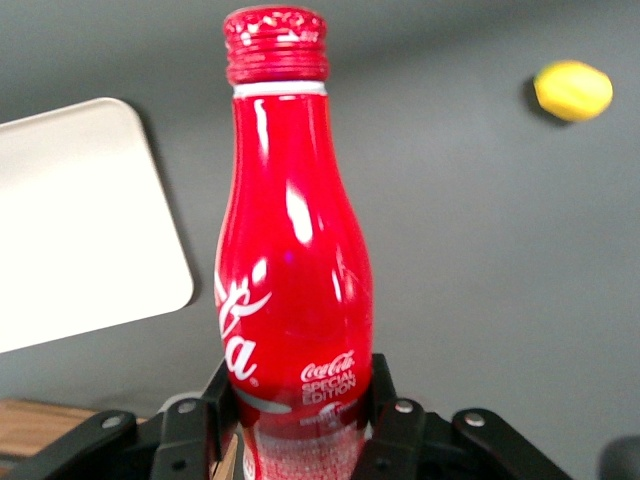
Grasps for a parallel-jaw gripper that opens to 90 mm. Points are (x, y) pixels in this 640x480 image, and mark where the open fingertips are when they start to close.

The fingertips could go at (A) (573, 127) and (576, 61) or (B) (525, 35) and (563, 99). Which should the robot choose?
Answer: A

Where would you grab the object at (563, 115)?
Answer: [[548, 59], [585, 122]]

